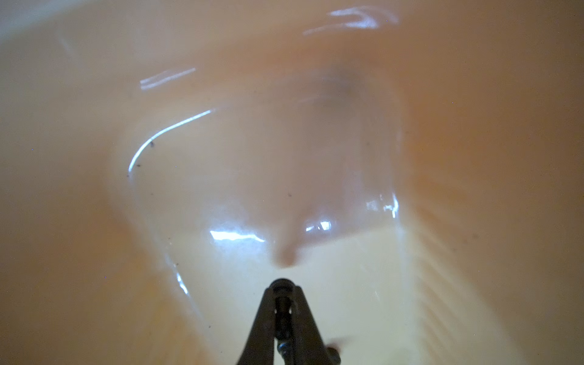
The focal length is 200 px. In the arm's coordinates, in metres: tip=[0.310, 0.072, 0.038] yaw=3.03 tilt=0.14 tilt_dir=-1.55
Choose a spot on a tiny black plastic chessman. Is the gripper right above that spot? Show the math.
Tiny black plastic chessman: at (284, 321)
Going straight down, the gripper lands at: (279, 261)
Error right in the picture: about 0.003 m
Error up in the picture: about 0.001 m
Picture right, in the arm's axes = (cos(yaw), sin(yaw)) = (cos(3.03), sin(3.03)) = (-0.994, 0.111)
Picture up, in the arm's axes = (-sin(yaw), cos(yaw)) = (-0.111, -0.994)
Move = error right * picture right + error up * picture up = 0.003 * (-0.994, 0.111) + 0.001 * (-0.111, -0.994) = (-0.003, -0.001) m
Goal = tip + move = (0.310, 0.072) + (-0.003, -0.001) = (0.307, 0.071) m
Length of the move = sqrt((-0.003)^2 + (-0.001)^2) = 0.003 m
Lined up (within 0.02 m)? 0.003 < 0.02, so yes
